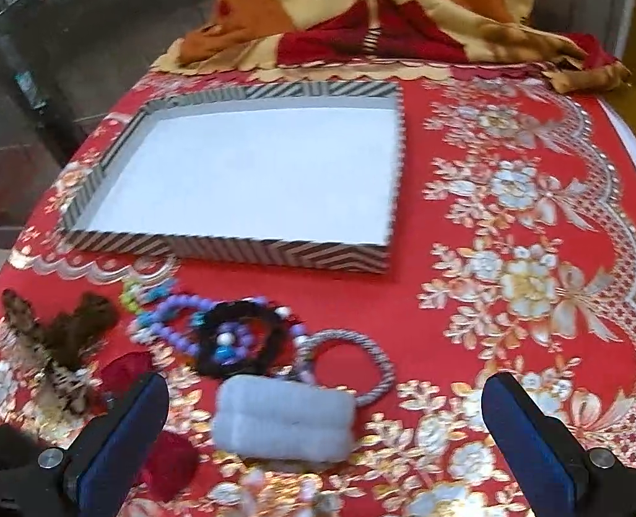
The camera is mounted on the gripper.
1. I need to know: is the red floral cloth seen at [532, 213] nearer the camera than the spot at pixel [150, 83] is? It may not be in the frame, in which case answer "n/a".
Yes
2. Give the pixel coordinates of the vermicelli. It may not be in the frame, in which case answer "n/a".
n/a
